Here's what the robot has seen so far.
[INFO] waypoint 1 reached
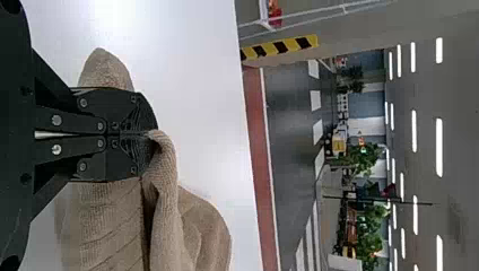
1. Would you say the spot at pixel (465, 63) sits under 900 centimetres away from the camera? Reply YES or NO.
YES
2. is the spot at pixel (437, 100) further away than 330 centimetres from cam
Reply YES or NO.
YES
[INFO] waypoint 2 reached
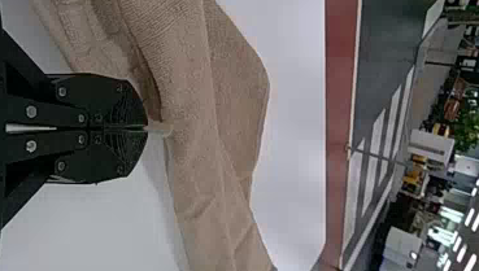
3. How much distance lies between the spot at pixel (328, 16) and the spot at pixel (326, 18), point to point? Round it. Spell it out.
Two centimetres
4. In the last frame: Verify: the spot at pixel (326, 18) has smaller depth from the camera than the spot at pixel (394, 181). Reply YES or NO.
YES
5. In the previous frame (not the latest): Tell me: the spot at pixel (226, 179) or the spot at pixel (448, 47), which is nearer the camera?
The spot at pixel (226, 179)
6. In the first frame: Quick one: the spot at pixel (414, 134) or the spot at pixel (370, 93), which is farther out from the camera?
The spot at pixel (370, 93)
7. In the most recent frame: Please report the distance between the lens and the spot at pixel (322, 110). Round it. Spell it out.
Fifty-nine centimetres
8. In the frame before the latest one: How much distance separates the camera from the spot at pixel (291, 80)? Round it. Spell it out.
Four hundred fifty-three centimetres
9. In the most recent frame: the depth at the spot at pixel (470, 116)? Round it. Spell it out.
Nine hundred thirty-three centimetres
